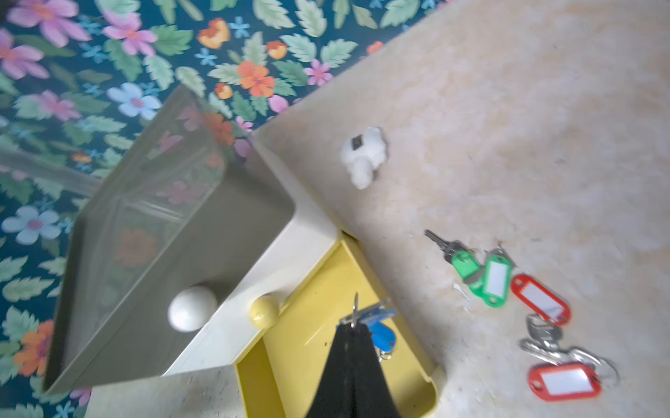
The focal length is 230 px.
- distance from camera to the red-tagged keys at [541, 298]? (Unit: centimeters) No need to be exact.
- 22 cm
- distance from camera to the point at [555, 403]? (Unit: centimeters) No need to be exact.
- 19 cm
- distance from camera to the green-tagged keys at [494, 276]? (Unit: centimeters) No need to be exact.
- 24 cm
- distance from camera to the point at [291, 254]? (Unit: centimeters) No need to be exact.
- 23 cm
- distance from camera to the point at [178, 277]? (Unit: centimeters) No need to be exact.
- 17 cm
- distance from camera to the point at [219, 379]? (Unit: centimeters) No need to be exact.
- 36 cm
